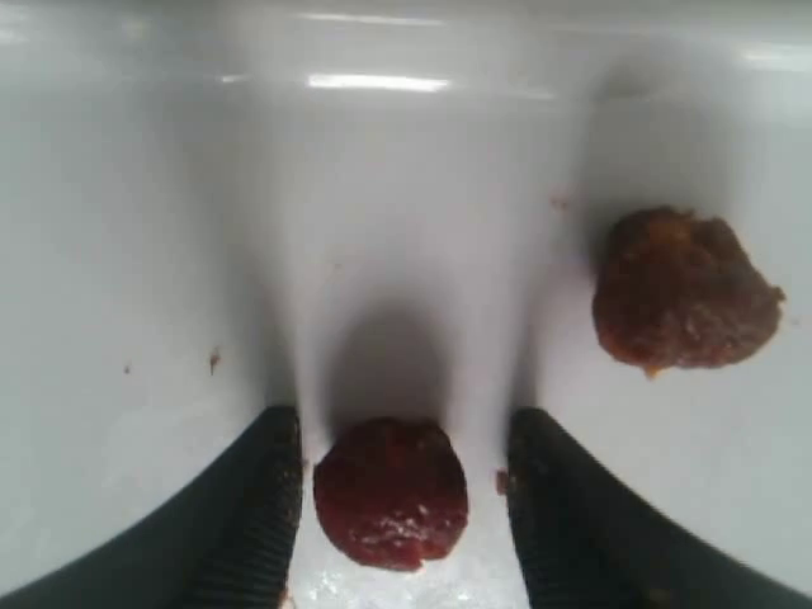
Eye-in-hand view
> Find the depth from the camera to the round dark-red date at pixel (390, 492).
4.0 inches
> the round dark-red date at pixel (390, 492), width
1.0 inches
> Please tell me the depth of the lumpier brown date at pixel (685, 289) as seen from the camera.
3.8 inches
